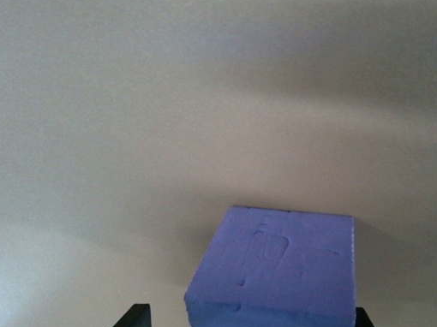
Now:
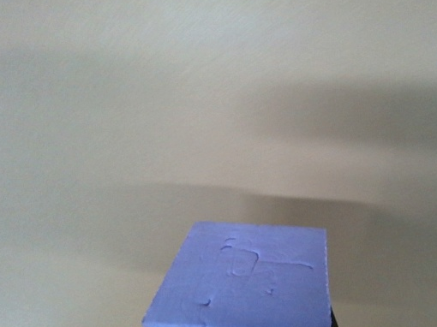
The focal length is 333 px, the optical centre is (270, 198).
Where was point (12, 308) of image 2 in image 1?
[14, 221]
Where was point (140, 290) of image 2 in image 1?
[200, 204]
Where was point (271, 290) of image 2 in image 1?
moved
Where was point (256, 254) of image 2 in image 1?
moved
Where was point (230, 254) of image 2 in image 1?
moved
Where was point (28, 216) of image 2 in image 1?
[19, 70]
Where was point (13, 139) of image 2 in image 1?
out of view
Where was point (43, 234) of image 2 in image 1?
[46, 106]
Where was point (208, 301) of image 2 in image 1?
moved
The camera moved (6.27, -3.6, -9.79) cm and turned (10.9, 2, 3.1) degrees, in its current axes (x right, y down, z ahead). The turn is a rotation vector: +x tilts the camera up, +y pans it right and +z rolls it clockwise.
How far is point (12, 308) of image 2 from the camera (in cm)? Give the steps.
Match in image 1: (14, 221)
Lens distortion: small
Corrected for the turn = (14, 221) rotated by (-10.9, -2, -3.1) degrees = (-12, 303)
Disparity in x = -12 - 12 = -24 px
Pixels from centre = -12 - 270 = -282 px
Depth = (focal length * move right - pixels from centre * move ahead) / disparity = (333 * 6.27 - (-282) * (-9.79)) / (-24) = (2087.91 - 2760.78) / (-24) = -672.87 / (-24) = 28.0 cm
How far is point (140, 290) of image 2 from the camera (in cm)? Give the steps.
Match in image 1: (200, 204)
Lens distortion: small
Corrected for the turn = (200, 204) rotated by (-10.9, -2, -3.1) degrees = (188, 273)
Disparity in x = 188 - 140 = 48 px
Pixels from centre = 188 - 270 = -82 px
Depth = (focal length * move right - pixels from centre * move ahead) / disparity = (333 * 6.27 - (-82) * (-9.79)) / 48 = (2087.91 - 802.78) / 48 = 1285.13 / 48 = 26.8 cm
